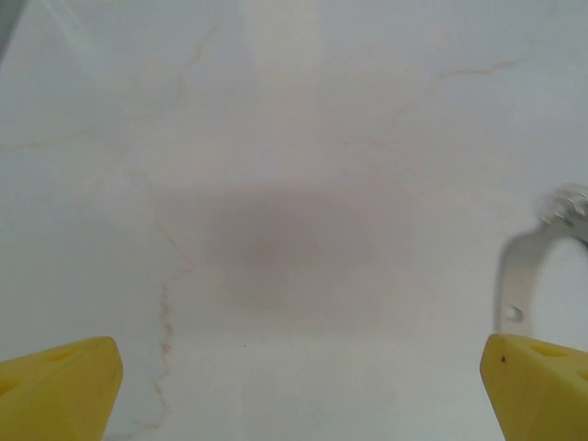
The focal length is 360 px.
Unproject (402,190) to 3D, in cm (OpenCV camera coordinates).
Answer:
(7.8, -2.1, 25.9)

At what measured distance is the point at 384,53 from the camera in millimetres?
309

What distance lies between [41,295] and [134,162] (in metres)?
0.12

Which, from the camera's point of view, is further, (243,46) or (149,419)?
(243,46)

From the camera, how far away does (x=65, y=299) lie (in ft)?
0.80

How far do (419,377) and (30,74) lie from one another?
0.41 m

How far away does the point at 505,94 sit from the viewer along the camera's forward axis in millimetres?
285

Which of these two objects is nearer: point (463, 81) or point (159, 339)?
point (159, 339)

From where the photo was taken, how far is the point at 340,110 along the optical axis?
0.29 m

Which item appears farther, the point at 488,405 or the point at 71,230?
the point at 71,230

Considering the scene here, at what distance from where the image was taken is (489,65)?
29.7cm

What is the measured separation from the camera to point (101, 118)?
304 mm

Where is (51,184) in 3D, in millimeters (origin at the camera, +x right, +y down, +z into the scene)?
(-191, -28, 282)

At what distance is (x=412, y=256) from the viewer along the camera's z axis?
0.789 feet

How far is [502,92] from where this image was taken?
28.6 centimetres

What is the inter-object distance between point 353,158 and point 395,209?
51mm

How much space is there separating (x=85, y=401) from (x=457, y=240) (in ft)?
0.74

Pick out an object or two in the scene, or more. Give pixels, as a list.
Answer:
- keyring (508,285)
